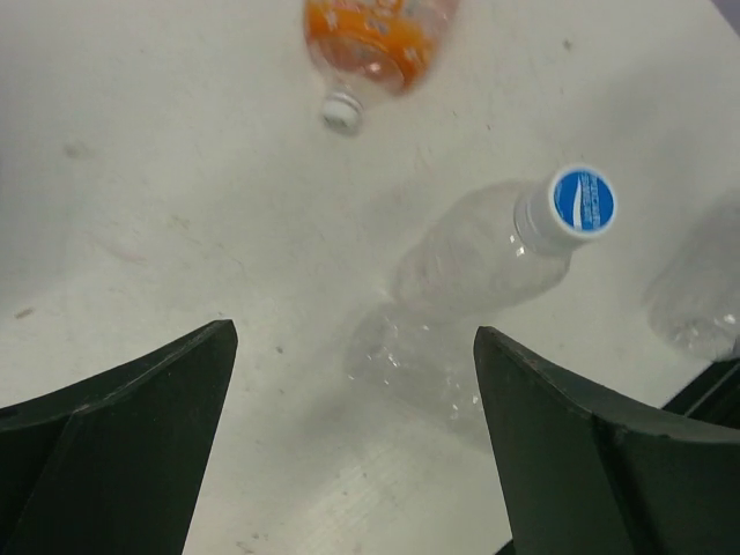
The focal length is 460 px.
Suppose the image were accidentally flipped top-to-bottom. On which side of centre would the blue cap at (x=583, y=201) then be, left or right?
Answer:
Right.
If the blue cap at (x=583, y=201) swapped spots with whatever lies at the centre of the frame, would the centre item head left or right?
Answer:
Right.
